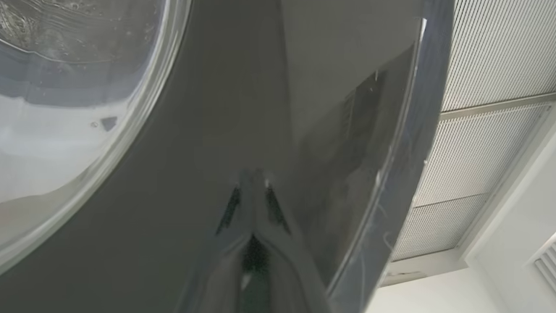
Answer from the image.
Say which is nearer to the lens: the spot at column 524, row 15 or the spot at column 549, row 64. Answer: The spot at column 524, row 15
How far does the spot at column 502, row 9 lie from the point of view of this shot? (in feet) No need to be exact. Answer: Approx. 4ft
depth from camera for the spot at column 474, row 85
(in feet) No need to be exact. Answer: Approx. 5ft
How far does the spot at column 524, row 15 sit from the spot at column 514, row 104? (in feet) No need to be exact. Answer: Approx. 2ft
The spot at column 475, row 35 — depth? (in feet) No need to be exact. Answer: Approx. 5ft
